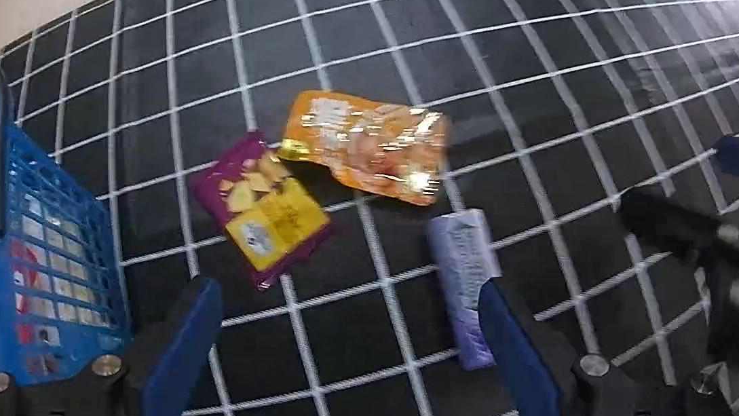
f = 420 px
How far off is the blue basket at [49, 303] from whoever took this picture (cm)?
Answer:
13.2 cm.
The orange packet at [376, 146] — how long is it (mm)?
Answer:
93 mm.
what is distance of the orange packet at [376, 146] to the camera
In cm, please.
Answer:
23.7 cm.
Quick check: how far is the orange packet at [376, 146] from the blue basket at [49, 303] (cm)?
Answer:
18.7 cm.
